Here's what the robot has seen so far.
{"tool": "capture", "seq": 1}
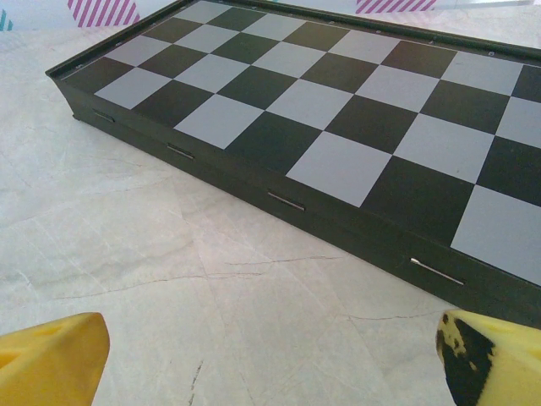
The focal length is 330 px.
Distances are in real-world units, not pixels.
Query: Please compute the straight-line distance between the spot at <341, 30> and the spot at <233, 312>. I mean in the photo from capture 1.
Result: 9 inches
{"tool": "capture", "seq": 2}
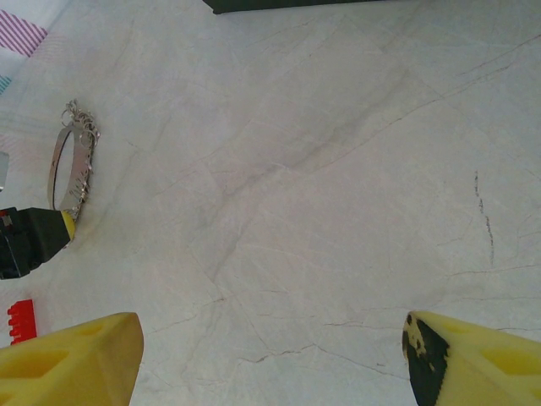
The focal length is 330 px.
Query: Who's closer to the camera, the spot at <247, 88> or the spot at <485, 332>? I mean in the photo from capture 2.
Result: The spot at <485, 332>
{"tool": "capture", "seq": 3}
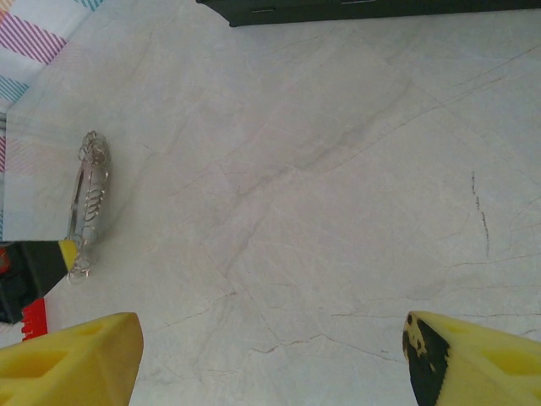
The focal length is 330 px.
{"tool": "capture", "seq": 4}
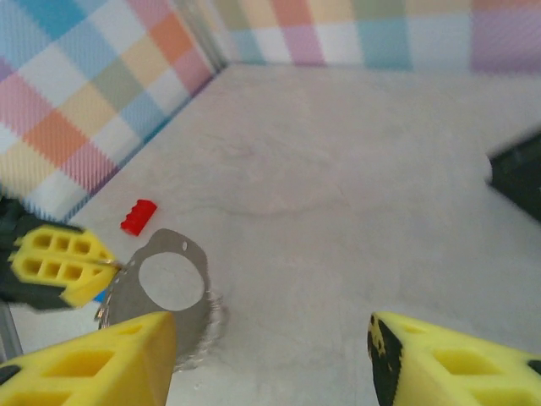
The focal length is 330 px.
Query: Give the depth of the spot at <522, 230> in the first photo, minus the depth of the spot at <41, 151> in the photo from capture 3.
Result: -17 inches
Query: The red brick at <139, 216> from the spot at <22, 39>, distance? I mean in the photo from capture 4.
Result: 16 inches
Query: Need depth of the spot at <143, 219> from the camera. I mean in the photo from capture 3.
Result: 14 inches
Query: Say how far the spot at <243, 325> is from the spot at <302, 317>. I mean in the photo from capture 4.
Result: 3 inches
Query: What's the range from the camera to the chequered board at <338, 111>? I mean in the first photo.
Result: 8 inches
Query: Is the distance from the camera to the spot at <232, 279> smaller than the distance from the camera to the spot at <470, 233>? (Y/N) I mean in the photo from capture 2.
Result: N
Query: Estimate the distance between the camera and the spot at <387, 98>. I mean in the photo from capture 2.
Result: 7 inches
